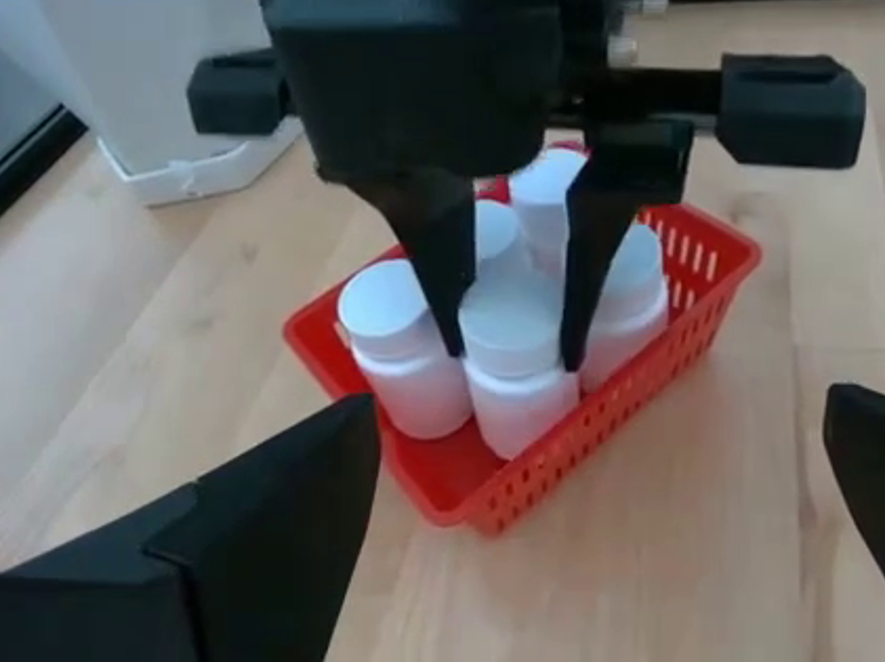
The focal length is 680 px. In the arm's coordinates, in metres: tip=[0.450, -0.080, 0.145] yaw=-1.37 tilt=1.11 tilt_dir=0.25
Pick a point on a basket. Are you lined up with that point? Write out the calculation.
Basket: at (711, 295)
Where the gripper would land if lowered straight down: below the picture
Offset right in the picture ~ 0.043 m
Offset up in the picture ~ 0.102 m
Picture right, in the arm's axes = (cos(yaw), sin(yaw)) = (cos(-1.37), sin(-1.37)) = (0.199, -0.980)
Picture up, in the arm's axes = (-sin(yaw), cos(yaw)) = (0.980, 0.199)
Move = offset right * picture right + offset up * picture up = 0.043 * (0.199, -0.980) + 0.102 * (0.980, 0.199) = (0.109, -0.022) m
New position = tip + move = (0.450, -0.080) + (0.109, -0.022) = (0.559, -0.102) m
Distance to move = sqrt(0.109**2 + (-0.022)**2) = 0.111 m
Lined up (within 0.02 m)? 0.111 >= 0.02, so no
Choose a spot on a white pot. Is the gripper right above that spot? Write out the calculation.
White pot: at (122, 51)
Where the gripper would land if lowered straight down: below the picture
Offset right in the picture ~ -0.229 m
Offset up in the picture ~ 0.269 m
Picture right, in the arm's axes = (cos(yaw), sin(yaw)) = (cos(-1.37), sin(-1.37)) = (0.199, -0.980)
Picture up, in the arm's axes = (-sin(yaw), cos(yaw)) = (0.980, 0.199)
Move = offset right * picture right + offset up * picture up = -0.229 * (0.199, -0.980) + 0.269 * (0.980, 0.199) = (0.218, 0.278) m
New position = tip + move = (0.450, -0.080) + (0.218, 0.278) = (0.668, 0.198) m
Distance to move = sqrt(0.218**2 + 0.278**2) = 0.353 m
Lined up (within 0.02 m)? 0.353 >= 0.02, so no
